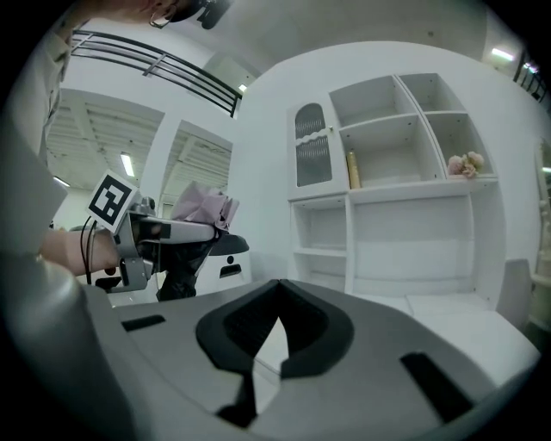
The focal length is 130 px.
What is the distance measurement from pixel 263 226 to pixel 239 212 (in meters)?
0.424

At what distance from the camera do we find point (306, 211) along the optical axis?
2.510 feet

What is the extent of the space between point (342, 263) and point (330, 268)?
0.261 feet

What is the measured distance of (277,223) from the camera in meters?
1.052

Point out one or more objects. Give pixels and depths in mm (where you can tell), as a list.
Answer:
- bottle (354,170): 550 mm
- umbrella (202,207)

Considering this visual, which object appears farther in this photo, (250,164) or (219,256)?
(250,164)

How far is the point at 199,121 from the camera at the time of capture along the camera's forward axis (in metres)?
1.309

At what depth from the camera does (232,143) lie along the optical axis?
1739 millimetres

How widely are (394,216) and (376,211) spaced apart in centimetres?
10.0

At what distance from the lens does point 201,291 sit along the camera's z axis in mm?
632

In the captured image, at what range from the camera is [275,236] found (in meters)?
1.053

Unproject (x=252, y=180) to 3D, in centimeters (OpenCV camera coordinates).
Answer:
(-26.8, -40.6, 131.9)

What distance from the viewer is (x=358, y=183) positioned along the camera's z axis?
1.758 feet

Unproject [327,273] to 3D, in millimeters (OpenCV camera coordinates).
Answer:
(303, 334, 741)

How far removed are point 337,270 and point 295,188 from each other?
53.0 cm

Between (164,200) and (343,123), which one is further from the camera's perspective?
(164,200)

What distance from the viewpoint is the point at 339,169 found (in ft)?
1.656

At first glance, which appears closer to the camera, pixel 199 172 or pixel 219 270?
pixel 219 270
